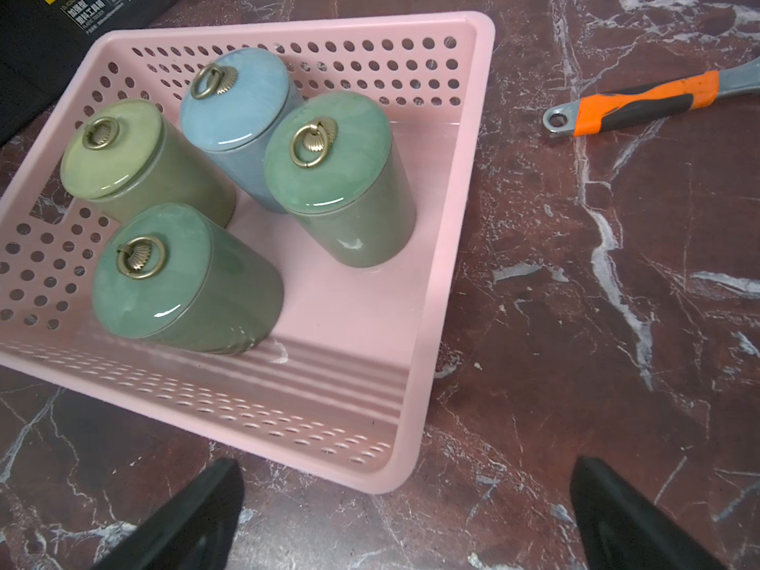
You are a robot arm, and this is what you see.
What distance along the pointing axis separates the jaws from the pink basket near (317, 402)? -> 11.9 centimeters.
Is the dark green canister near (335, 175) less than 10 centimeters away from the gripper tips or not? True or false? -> False.
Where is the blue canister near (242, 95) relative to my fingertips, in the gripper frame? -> Left: 10.5 centimeters, then up: 8.4 centimeters, then forward: 18.4 centimeters.
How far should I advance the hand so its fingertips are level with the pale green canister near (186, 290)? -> 10.6 centimeters.
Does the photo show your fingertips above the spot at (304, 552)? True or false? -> True.
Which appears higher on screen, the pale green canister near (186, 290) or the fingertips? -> The pale green canister near (186, 290).
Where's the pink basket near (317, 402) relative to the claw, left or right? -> Left.
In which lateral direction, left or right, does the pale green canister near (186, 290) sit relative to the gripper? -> Left.
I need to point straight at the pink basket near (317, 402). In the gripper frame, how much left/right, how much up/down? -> Left: 6.2 centimeters, then down: 9.5 centimeters.
